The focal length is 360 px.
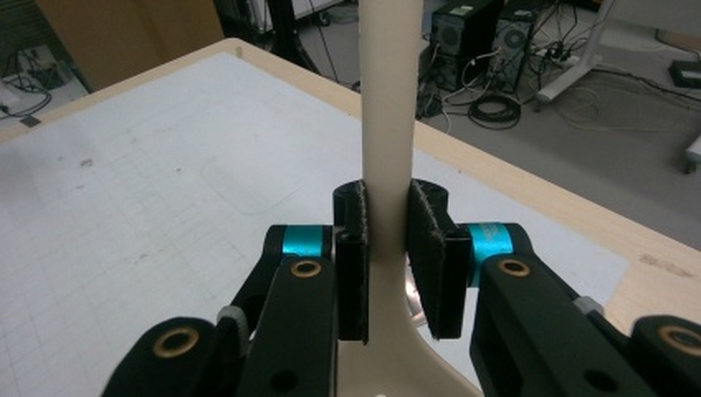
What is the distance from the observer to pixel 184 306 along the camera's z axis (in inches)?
13.92

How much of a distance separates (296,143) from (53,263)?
0.324m

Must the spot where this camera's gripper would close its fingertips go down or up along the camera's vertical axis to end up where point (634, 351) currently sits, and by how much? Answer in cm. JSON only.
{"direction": "down", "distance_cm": 1.7}

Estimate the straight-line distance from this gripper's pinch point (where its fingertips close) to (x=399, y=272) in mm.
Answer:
19

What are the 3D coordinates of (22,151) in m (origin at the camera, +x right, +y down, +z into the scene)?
(-0.525, -0.074, 0.571)

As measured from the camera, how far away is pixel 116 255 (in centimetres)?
40.6

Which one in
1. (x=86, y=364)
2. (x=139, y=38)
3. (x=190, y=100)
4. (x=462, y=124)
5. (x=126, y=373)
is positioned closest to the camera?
(x=126, y=373)

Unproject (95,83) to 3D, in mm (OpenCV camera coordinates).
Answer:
(-1290, -578, 1803)

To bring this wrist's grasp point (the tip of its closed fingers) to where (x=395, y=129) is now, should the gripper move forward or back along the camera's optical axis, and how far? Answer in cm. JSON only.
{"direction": "back", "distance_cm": 1.9}

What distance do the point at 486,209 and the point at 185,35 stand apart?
2.023m

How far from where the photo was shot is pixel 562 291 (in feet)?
0.197

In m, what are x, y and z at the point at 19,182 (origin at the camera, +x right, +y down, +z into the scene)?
(-0.479, -0.022, 0.516)

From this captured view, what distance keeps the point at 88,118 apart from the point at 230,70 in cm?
26.2

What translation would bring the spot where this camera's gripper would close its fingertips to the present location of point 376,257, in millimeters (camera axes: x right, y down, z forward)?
(-1, 12, 1)

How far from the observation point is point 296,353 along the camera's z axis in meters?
0.049

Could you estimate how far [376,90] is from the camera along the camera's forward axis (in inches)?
3.58

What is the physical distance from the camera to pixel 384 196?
4.06 inches

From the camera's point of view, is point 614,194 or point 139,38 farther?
point 139,38

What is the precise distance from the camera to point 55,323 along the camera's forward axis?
354 millimetres

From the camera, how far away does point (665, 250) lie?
1.223 feet

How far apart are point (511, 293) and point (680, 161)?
174.9cm

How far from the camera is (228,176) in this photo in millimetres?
485

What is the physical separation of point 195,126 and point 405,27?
560 mm

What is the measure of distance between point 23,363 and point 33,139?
425 mm

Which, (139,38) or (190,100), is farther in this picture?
(139,38)

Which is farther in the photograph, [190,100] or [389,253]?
[190,100]

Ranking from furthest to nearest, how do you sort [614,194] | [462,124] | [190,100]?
[462,124] > [614,194] > [190,100]
